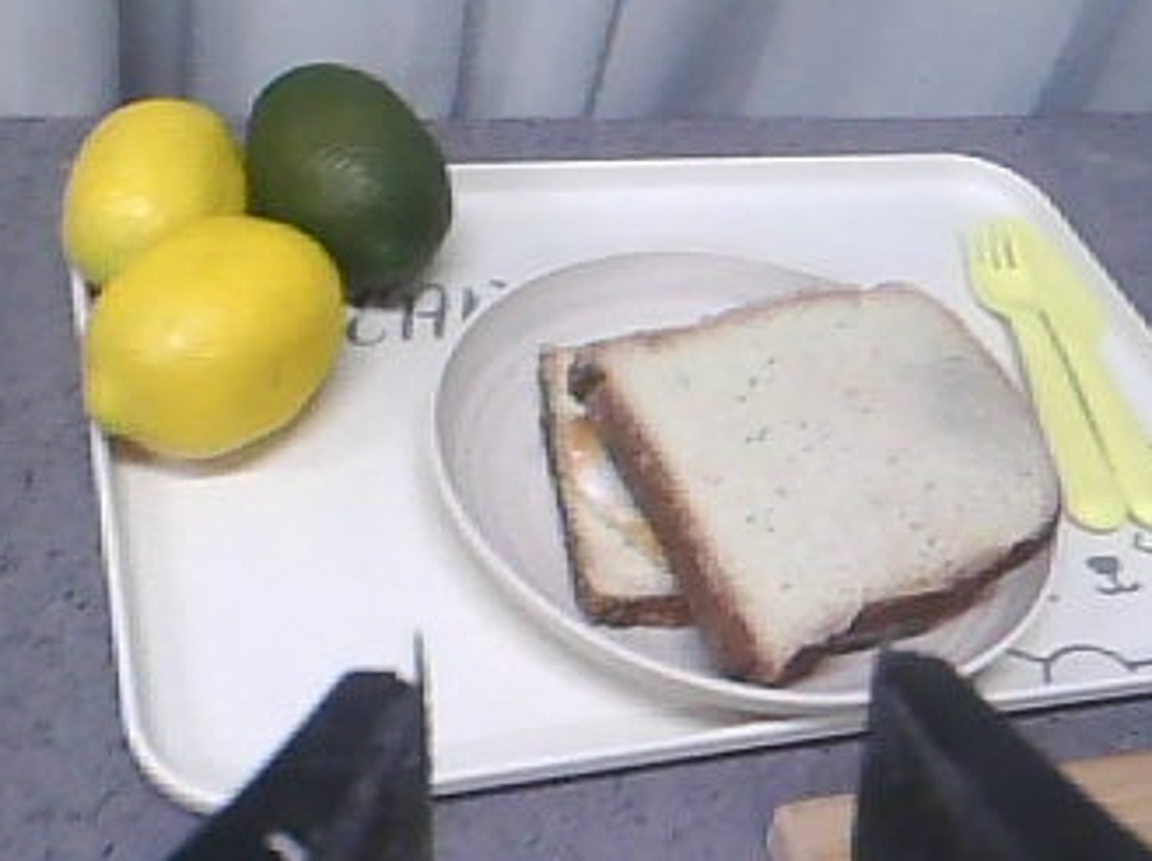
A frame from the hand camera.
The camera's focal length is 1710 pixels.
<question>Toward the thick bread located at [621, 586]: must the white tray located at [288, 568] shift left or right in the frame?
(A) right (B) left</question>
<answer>(A)</answer>
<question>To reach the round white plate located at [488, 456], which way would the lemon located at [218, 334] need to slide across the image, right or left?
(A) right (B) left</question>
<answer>(A)</answer>
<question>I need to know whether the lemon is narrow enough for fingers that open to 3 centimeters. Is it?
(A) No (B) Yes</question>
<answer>(A)</answer>
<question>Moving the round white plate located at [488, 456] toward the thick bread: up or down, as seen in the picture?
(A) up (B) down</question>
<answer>(B)</answer>
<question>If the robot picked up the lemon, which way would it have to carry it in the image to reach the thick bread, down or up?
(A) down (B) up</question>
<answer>(A)</answer>
